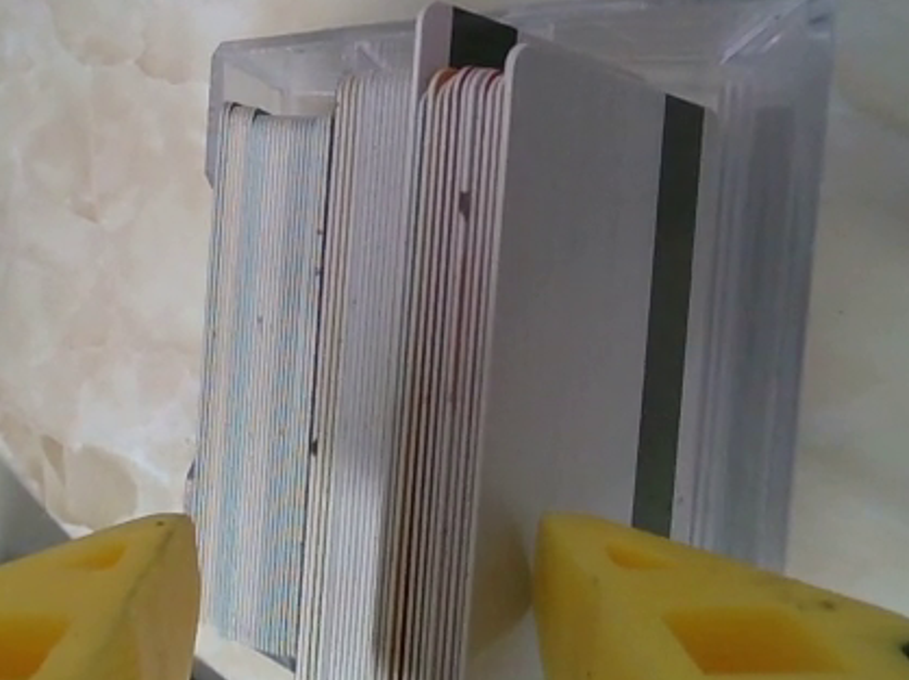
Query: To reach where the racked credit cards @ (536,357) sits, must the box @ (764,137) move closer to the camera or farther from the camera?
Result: closer
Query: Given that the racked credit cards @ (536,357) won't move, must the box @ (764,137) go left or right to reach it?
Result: left
